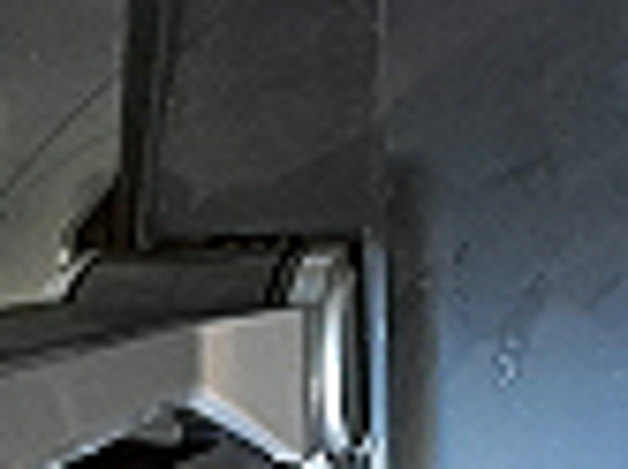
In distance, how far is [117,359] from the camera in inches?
8.09

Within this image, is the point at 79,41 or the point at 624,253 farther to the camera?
the point at 79,41

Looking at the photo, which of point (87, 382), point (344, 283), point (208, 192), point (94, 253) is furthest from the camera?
point (208, 192)

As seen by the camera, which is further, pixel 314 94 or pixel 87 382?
pixel 314 94

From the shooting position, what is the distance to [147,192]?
0.49m

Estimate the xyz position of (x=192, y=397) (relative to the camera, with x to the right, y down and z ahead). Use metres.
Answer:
(-0.046, 0.062, 0.248)

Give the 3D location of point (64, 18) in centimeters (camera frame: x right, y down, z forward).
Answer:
(-19.0, -16.4, 50.9)

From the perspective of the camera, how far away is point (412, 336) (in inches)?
15.61

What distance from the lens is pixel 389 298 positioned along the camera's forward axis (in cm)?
40.3

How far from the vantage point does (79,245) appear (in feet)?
1.42

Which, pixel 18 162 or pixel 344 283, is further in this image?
pixel 18 162

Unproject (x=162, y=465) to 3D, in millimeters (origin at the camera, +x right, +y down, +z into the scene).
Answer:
(-58, 89, 251)

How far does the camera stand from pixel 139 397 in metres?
0.22

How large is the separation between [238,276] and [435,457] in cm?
16.0

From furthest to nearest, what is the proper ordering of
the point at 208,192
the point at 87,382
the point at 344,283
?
the point at 208,192 > the point at 344,283 > the point at 87,382

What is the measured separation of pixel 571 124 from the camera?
0.39 metres

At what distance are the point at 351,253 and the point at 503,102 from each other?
131 millimetres

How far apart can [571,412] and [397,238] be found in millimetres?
141

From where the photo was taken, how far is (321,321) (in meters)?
0.33

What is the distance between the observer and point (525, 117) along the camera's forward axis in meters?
0.39

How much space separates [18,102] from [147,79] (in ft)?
0.34

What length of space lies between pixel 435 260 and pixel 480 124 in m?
0.09

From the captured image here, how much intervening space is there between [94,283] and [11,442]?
219mm
